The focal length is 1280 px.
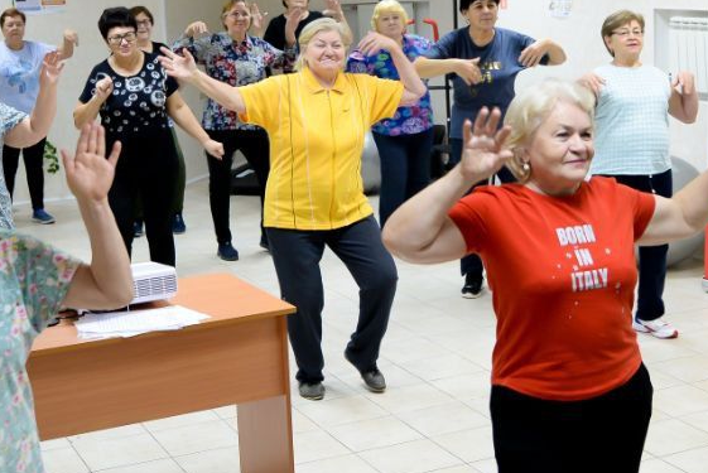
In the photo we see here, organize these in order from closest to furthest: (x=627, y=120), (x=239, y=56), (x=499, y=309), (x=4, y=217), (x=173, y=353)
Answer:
(x=499, y=309) → (x=173, y=353) → (x=4, y=217) → (x=627, y=120) → (x=239, y=56)

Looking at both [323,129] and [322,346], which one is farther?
[322,346]

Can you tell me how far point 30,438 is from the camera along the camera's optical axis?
2714 millimetres

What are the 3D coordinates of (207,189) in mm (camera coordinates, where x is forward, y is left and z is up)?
(11236, 1279, 412)

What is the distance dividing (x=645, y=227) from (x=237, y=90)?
2350 millimetres

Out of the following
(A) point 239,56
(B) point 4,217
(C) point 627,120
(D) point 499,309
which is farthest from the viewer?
(A) point 239,56

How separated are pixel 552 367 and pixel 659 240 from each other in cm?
47

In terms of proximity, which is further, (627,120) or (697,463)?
(627,120)

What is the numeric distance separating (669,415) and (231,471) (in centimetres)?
180

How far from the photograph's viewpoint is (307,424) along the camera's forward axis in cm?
539

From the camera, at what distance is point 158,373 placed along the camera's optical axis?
419 centimetres

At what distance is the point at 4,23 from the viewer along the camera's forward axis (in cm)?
967

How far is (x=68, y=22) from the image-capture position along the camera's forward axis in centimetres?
1100

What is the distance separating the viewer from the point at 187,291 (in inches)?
180

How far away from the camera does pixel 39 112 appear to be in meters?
4.59

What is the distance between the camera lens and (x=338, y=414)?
5.49 m

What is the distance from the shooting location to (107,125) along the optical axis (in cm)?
711

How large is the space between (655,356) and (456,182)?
3.54m

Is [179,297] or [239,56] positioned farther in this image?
[239,56]

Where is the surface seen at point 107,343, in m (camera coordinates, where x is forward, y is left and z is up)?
(4.05, 0.77, -0.33)

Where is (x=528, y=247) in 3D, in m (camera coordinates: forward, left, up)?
(2.94, -0.40, -0.02)

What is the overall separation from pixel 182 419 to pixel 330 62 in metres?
1.66

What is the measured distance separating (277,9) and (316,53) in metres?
7.98
